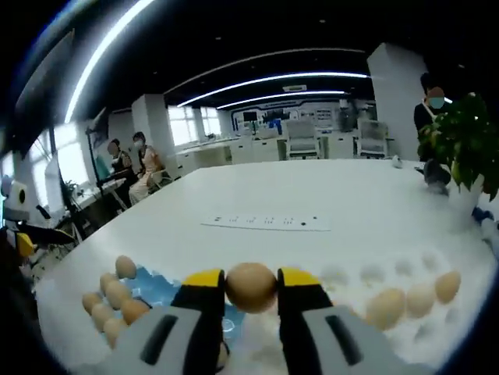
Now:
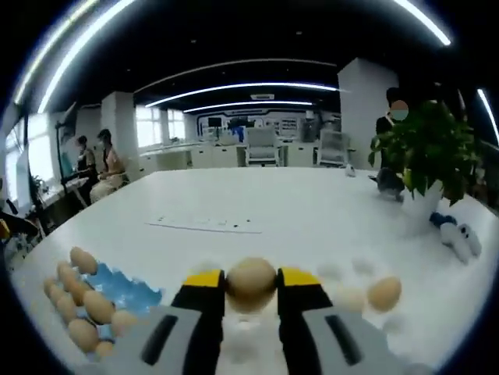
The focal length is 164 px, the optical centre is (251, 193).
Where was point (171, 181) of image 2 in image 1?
[229, 180]
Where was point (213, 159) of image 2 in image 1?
[253, 153]
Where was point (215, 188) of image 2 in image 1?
[281, 187]
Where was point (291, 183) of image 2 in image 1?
[352, 180]
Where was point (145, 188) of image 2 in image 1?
[201, 189]
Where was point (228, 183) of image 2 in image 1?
[292, 181]
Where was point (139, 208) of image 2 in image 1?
[204, 212]
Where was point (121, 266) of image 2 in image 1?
hidden
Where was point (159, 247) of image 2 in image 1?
[244, 255]
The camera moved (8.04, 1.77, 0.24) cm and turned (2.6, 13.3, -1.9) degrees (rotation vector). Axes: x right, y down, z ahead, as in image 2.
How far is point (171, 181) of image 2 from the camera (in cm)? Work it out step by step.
In image 1: (229, 180)
Lens distortion: too large to triangulate
Depth by eye ≈ 53.6 cm
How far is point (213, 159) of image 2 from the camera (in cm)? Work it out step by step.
In image 1: (253, 153)
Lens distortion: small
Corrected for the turn = (253, 153) rotated by (-2.6, -13.3, 1.9) degrees = (216, 159)
Parallax in x = 216 − 213 = 3 px, too small to triangulate
Depth by eye ≈ 240.2 cm
